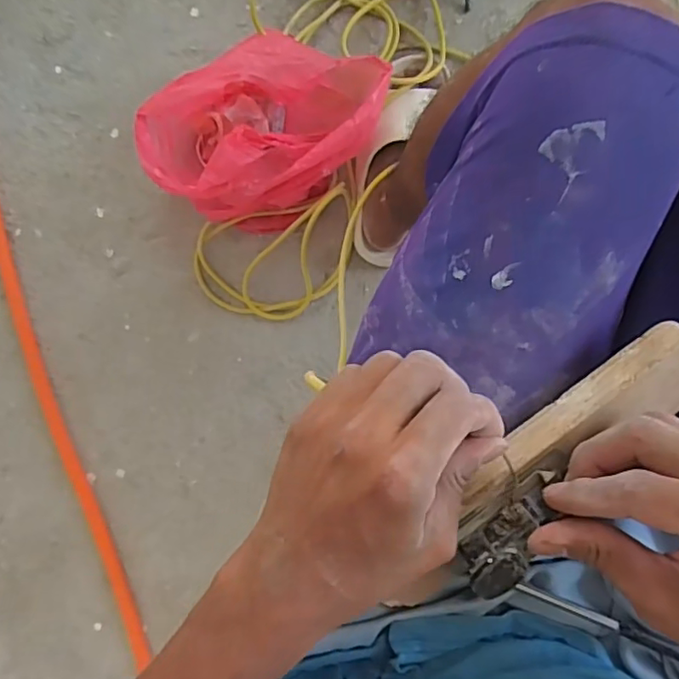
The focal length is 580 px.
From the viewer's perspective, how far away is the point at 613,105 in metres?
0.27

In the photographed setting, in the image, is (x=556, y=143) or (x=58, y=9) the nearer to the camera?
(x=556, y=143)

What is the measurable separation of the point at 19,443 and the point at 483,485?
2.605 ft

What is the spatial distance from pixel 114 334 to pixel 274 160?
35.6cm

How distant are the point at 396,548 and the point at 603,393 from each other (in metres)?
0.13

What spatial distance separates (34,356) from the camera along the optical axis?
2.754ft

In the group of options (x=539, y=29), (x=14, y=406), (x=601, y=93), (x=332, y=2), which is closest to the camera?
(x=601, y=93)

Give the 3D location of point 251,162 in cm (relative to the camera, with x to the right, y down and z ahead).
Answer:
(-10.2, -20.4, 67.4)

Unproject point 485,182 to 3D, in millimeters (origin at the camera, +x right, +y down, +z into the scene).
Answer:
(73, -78, 291)

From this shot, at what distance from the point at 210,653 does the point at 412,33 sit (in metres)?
0.75

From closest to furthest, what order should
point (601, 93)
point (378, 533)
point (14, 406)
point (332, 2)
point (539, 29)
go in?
point (378, 533), point (601, 93), point (539, 29), point (332, 2), point (14, 406)

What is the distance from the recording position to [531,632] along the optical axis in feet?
1.04

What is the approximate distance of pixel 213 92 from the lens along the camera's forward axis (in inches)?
25.51

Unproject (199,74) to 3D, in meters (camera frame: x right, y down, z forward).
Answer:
(-0.155, -0.294, 0.648)

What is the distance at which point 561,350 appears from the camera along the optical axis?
0.29 meters

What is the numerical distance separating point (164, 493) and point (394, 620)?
59.6cm

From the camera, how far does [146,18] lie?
813mm

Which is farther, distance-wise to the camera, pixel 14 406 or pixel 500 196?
pixel 14 406

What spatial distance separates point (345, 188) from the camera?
74.8 cm

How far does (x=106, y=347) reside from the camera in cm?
84.1

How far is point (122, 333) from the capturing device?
837mm

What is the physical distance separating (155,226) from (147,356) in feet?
0.60
